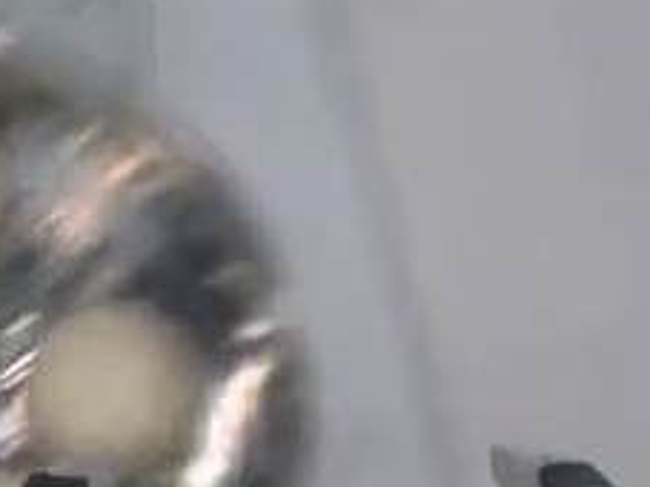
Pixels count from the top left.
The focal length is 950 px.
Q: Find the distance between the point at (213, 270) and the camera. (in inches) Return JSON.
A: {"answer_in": 16.5}
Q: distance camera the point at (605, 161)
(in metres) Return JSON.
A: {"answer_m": 0.528}
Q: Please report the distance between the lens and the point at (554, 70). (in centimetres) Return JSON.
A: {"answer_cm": 56.5}
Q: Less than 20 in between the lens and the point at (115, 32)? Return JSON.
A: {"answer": false}
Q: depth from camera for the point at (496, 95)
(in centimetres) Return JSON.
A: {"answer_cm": 60.4}
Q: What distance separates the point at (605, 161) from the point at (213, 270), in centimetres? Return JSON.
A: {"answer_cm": 23.8}
